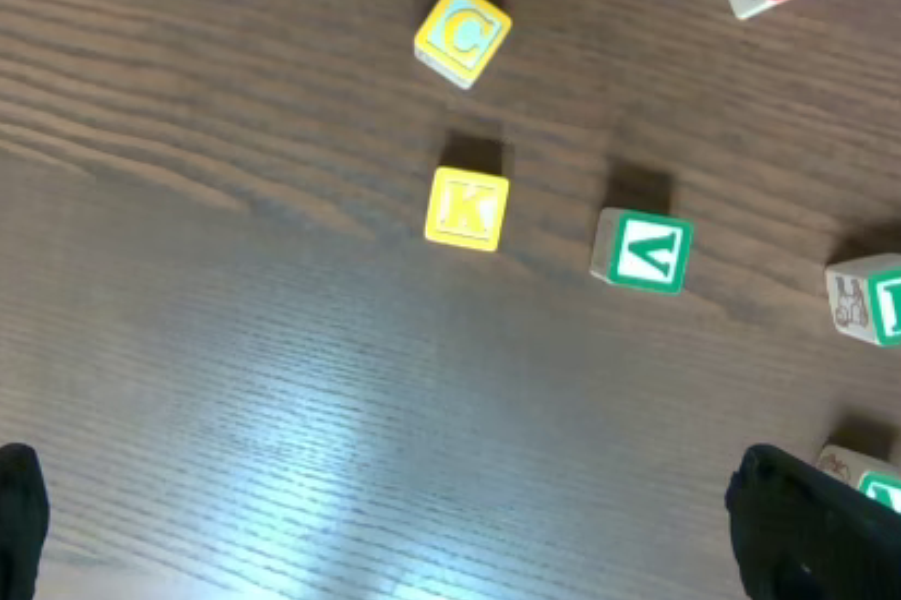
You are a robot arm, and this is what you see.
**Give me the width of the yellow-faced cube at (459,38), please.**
About 1.2 inches

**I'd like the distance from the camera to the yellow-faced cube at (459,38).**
About 11.2 inches

